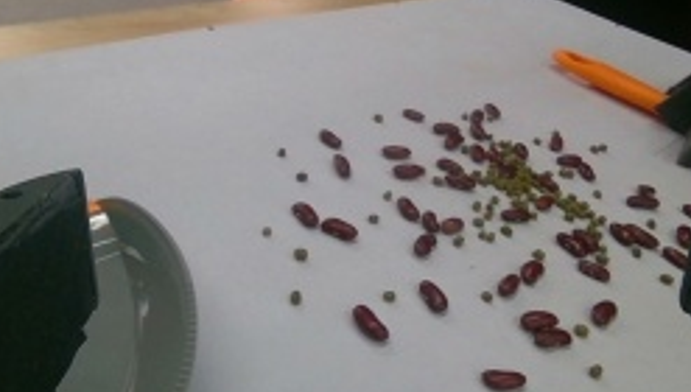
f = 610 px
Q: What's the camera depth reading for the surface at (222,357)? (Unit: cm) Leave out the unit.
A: 21.0
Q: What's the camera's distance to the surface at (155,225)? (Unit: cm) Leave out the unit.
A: 22.0
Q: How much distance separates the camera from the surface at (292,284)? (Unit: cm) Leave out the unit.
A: 24.5
